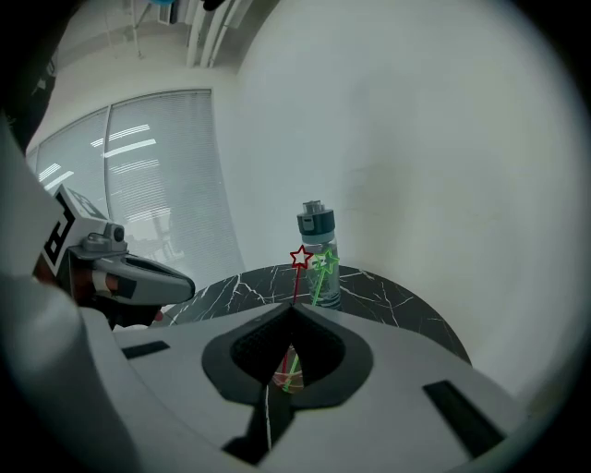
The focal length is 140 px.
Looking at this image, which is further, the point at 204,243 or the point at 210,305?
the point at 204,243

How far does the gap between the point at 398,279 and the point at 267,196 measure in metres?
0.80

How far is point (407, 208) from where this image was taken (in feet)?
1.16

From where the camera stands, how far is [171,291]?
0.10 meters

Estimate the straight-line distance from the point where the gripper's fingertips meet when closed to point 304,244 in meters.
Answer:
0.16

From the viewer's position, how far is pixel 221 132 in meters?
1.03

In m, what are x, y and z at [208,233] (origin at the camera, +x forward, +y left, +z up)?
(1.138, 0.779, 0.013)

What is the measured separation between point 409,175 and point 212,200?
4.435ft

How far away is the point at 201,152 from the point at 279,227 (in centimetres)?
102.8

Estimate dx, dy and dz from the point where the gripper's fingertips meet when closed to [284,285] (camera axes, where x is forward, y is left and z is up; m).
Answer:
(0.351, 0.026, -0.122)

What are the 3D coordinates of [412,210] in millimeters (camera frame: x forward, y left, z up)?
(342, -353, 74)

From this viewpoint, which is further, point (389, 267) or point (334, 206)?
point (334, 206)

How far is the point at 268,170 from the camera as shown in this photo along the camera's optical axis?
783 mm

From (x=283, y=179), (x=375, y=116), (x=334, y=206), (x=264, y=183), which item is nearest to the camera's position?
(x=375, y=116)

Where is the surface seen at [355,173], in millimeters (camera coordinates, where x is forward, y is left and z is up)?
(462, -221, 226)

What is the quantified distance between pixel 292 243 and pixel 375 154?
60.3cm

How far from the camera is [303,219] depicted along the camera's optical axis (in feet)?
0.78

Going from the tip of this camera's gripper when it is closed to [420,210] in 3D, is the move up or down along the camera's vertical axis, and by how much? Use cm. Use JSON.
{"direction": "up", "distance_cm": 12.4}

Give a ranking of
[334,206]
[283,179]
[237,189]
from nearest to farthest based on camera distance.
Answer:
[334,206] → [283,179] → [237,189]

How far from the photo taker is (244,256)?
4.253 feet

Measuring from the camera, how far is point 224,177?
3.787 feet

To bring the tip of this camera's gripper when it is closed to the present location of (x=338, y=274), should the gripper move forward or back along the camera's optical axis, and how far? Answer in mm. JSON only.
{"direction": "forward", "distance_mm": 166}

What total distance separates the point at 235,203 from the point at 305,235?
1.06 meters

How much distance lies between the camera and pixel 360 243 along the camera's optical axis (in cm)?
51.3

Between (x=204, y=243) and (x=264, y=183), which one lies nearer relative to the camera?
(x=264, y=183)

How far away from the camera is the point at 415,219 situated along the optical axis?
0.34m

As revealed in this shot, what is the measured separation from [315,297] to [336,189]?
1.402ft
